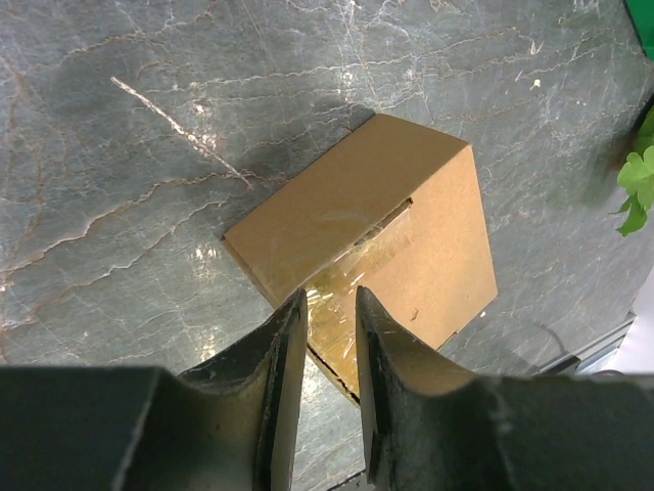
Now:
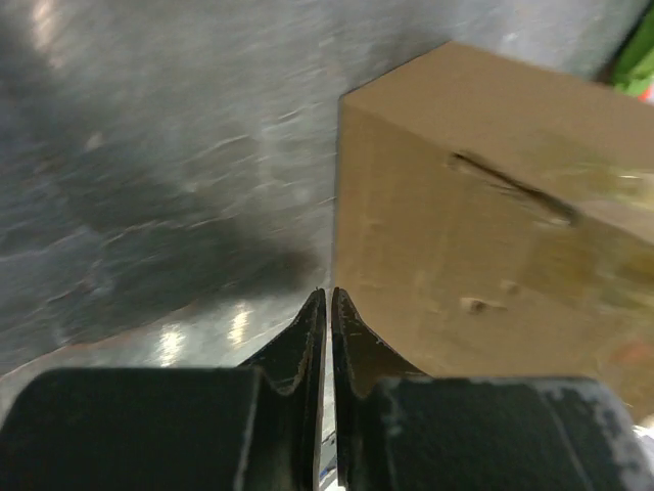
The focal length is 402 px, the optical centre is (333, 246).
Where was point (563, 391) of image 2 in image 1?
on the gripper
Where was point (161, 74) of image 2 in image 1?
[109, 305]
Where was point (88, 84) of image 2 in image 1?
[78, 318]
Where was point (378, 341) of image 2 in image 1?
on the gripper
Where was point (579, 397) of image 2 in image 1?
on the gripper
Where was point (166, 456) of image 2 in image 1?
on the gripper
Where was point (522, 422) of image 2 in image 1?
on the gripper
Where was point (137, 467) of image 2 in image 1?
on the gripper
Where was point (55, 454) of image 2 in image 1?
on the gripper
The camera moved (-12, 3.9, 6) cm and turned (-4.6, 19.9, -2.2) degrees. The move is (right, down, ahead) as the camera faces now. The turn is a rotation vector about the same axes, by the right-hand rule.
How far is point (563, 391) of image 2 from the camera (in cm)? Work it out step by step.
Same point in image 1: it moves with the camera, so can't triangulate
Estimated depth ≈ 3.3 cm
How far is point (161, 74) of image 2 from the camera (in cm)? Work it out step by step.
Same point in image 1: (109, 305)
Lens distortion: small
Corrected for the turn = (109, 305) rotated by (4.6, -19.9, 2.2) degrees = (-128, 271)
Shift in x = -128 − 161 = -289 px
Pixels from centre = -128 − 333 = -461 px
Depth = (focal length × move right − pixels from centre × move ahead) / shift = (402 × (-12) − (-461) × 6) / (-289) = (-4824 − (-2766)) / (-289) = -2058 / (-289) = 7.1 cm
